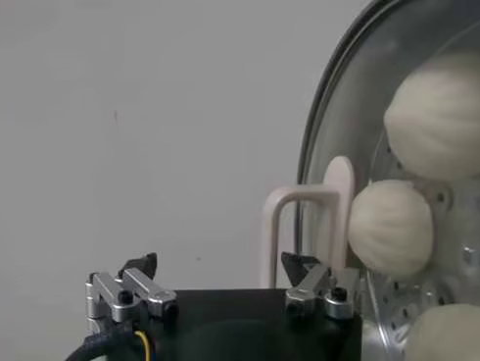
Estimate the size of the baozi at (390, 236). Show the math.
True size ≈ 7.6 cm
Edges: (390, 180), (390, 277)
Size in the image = 277 − 180 = 97 px
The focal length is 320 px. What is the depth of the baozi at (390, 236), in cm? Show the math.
Distance = focal length × true size / size in the image = 320 × 7.6 / 97 = 25.1 cm
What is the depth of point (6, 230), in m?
0.50
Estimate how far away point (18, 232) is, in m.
0.50
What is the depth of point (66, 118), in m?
0.50
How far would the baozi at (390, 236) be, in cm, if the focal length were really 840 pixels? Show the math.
Distance = focal length × true size / size in the image = 840 × 7.6 / 97 = 65.8 cm
